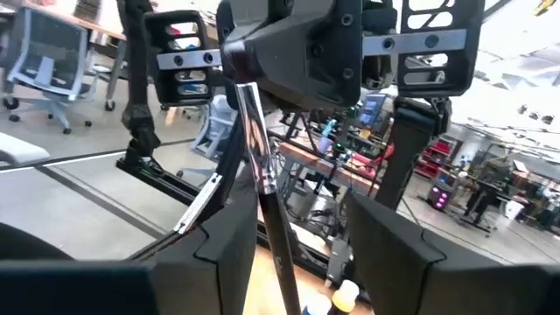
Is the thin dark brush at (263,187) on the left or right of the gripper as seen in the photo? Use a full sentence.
To bring the tool in line with the thin dark brush at (263,187), nudge it left.
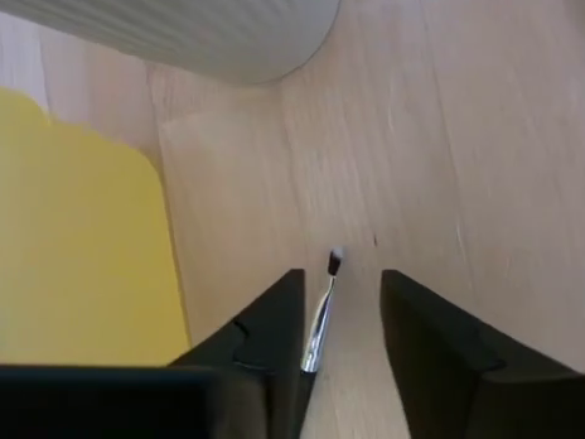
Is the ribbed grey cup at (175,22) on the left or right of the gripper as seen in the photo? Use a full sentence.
To bring the tool in line with the ribbed grey cup at (175,22), nudge it left.
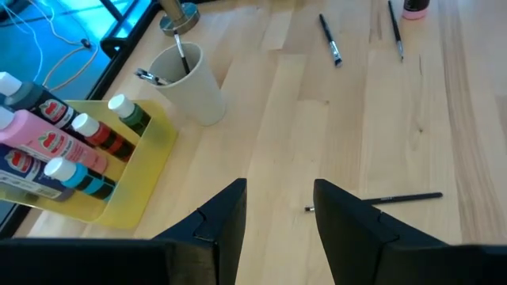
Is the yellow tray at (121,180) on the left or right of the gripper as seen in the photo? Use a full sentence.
To bring the tool in line with the yellow tray at (121,180), nudge it left.
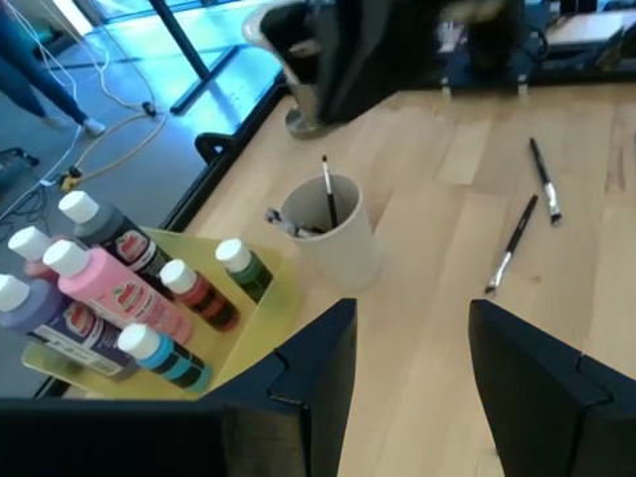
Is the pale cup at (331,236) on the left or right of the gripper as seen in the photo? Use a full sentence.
To bring the tool in line with the pale cup at (331,236), nudge it left.
